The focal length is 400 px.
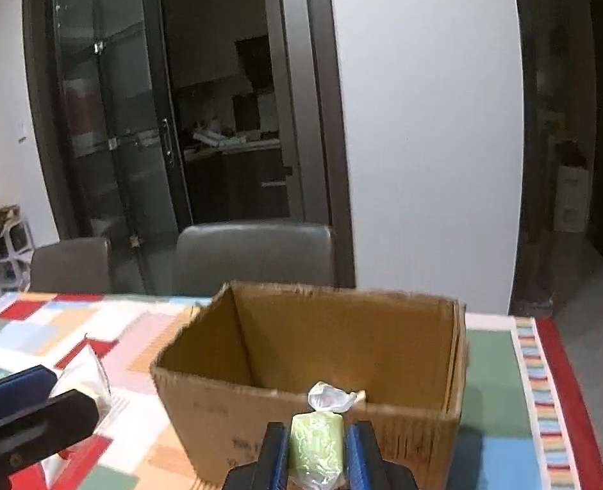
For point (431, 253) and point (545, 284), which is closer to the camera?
point (431, 253)

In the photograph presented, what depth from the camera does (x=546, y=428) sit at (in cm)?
33.7

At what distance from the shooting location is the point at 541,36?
109.80 inches

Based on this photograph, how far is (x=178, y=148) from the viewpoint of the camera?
1640 millimetres

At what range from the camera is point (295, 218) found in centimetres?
176.3

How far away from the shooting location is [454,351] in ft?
0.991

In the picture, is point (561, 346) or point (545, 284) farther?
point (545, 284)

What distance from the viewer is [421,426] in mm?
206

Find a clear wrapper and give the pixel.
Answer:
(316, 449)

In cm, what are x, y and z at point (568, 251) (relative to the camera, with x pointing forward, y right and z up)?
(255.6, 204.1, 5.1)

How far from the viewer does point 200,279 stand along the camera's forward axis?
80.7 cm

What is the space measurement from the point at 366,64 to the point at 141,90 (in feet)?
3.236

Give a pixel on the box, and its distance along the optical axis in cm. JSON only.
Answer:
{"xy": [313, 347], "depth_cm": 39.7}

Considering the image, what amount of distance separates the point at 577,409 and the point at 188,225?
164.8 cm

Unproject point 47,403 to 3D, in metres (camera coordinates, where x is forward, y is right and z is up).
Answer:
(0.107, -0.088, -0.049)

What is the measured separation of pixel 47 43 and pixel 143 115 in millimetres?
835

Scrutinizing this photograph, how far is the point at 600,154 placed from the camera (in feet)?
8.025

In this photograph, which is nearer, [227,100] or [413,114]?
[413,114]

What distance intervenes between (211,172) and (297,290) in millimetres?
3382
